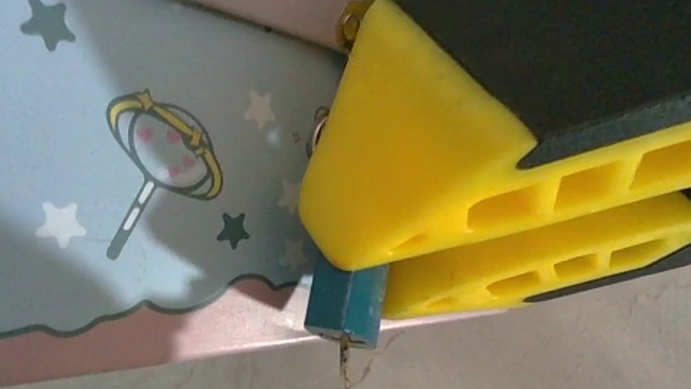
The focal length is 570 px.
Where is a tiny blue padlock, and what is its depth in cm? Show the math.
Location: (346, 301)
Endpoints: (310, 293), (381, 307)
Span in pixels = sqrt((381 - 310)^2 + (307 - 293)^2) = 72 px
True span ≈ 1.2 cm
Depth = focal length * true span / span in pixels = 570 * 1.2 / 72 = 9.5 cm
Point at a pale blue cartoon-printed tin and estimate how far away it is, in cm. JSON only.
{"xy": [79, 188], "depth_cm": 8.6}
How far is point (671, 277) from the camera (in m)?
0.432
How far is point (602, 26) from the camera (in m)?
0.066
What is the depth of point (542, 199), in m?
0.074
